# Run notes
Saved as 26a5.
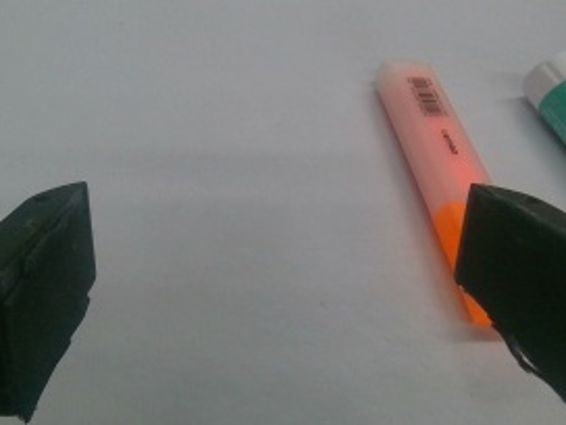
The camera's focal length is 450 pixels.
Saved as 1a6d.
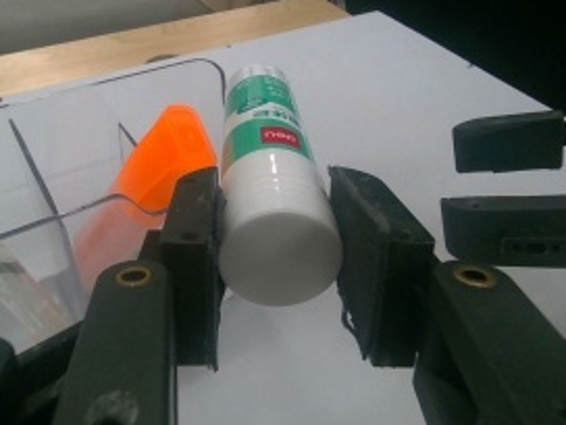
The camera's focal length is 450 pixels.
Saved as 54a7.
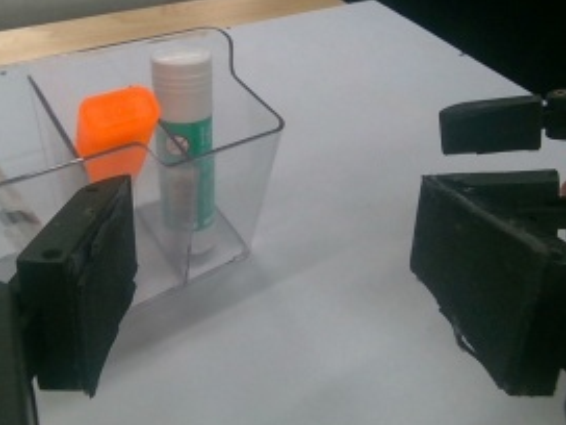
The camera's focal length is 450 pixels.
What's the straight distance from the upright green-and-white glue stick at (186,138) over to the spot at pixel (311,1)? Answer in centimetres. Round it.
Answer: 42
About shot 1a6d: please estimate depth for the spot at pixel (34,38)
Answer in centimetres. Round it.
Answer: 164
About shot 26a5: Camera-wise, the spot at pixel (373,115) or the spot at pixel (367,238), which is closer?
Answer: spot at pixel (367,238)
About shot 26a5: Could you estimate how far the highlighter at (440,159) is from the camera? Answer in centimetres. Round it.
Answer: 17
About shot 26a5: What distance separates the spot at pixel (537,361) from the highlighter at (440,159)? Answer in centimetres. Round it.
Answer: 10
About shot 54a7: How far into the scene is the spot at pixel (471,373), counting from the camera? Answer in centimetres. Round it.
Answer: 23
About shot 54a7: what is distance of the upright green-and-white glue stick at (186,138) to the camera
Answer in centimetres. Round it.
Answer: 19
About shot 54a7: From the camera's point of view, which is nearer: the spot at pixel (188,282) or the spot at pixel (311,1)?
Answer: spot at pixel (188,282)
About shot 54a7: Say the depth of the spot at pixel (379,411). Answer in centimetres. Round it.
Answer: 20
